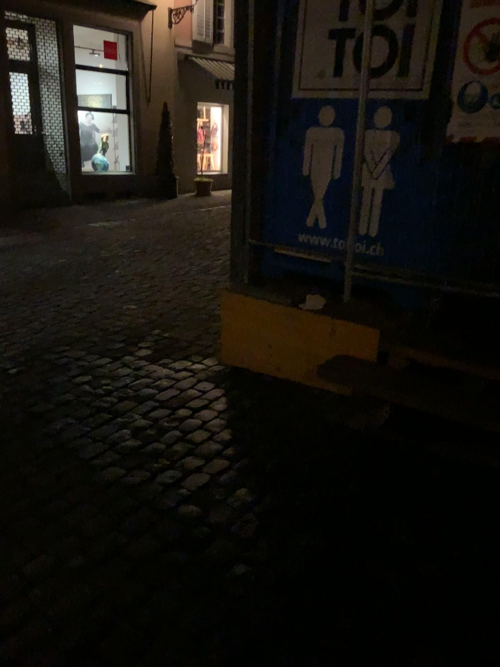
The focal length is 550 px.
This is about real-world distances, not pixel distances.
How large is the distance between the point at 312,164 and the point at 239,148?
2.01 feet

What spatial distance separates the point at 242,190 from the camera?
139 inches

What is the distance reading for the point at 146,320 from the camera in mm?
4500

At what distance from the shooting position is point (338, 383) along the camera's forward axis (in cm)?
276

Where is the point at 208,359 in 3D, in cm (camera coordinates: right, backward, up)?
(-27, -369, -22)

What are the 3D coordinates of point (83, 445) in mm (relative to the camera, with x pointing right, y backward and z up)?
(-819, -2727, -590)

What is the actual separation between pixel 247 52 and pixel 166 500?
245 centimetres

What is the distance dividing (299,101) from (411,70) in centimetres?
63

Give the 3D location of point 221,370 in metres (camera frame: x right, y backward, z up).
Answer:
(-0.18, -3.51, -0.28)

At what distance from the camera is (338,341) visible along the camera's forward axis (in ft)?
9.84

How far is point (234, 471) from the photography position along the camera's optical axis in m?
2.44

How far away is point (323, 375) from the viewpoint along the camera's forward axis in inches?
109

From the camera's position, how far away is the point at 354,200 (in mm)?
2934

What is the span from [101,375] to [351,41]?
7.82 feet

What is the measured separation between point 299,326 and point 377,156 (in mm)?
996

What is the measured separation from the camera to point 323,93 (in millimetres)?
2877

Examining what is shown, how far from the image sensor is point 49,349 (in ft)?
13.1
